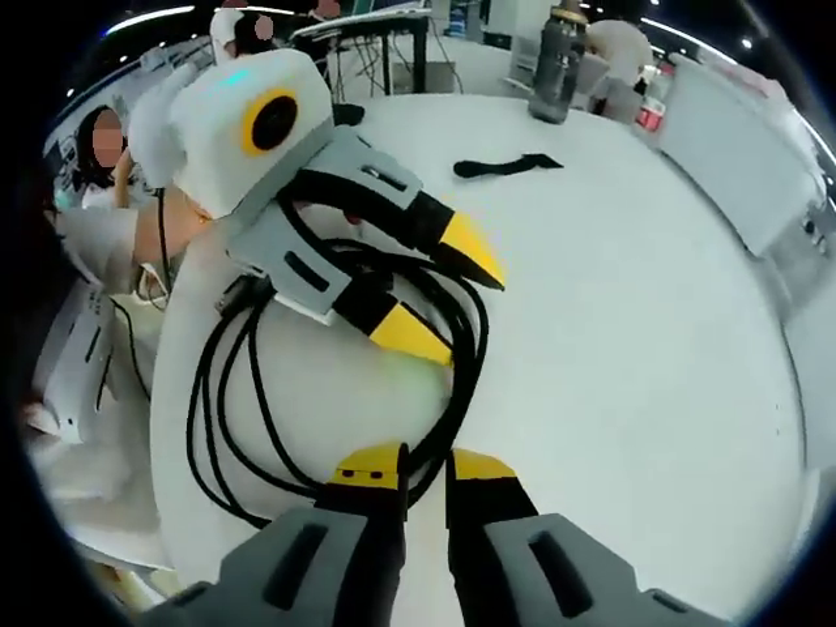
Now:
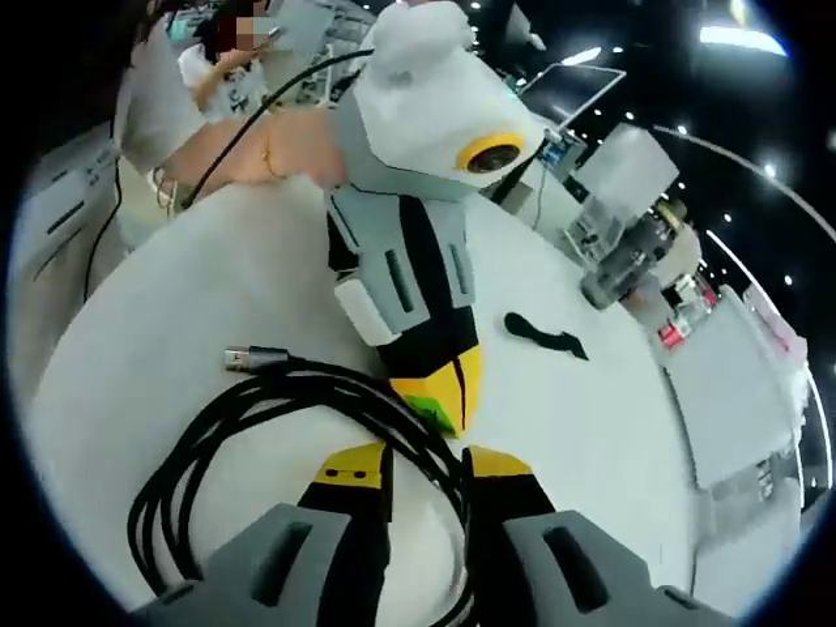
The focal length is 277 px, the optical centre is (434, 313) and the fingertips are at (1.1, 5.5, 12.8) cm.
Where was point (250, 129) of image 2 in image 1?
[165, 204]
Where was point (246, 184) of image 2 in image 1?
[199, 235]
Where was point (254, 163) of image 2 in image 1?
[193, 221]
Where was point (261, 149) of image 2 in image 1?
[189, 210]
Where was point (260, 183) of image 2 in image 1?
[207, 228]
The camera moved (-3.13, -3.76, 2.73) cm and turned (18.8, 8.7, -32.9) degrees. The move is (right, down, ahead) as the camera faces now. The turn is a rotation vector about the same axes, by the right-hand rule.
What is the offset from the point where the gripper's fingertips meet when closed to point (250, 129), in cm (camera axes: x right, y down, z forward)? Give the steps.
Same point in image 1: (165, 204)
Lens distortion: too large to triangulate
Depth by eye: about 14.7 cm
Right of the camera: about -14.7 cm
Down from the camera: about -14.7 cm
From the fingertips = (right, down, depth) - fingertips = (-14.7, -14.7, 14.7) - (1.1, 5.5, 12.8) = (-15.8, -20.2, 1.9) cm
Between the fingers? no
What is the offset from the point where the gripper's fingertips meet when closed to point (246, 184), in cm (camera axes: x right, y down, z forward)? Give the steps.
Same point in image 1: (199, 235)
Lens distortion: too large to triangulate
Depth by eye: about 18.0 cm
Right of the camera: about -16.3 cm
Down from the camera: about -11.2 cm
From the fingertips = (right, down, depth) - fingertips = (-16.3, -11.2, 18.0) - (1.1, 5.5, 12.8) = (-17.4, -16.7, 5.2) cm
Between the fingers? no
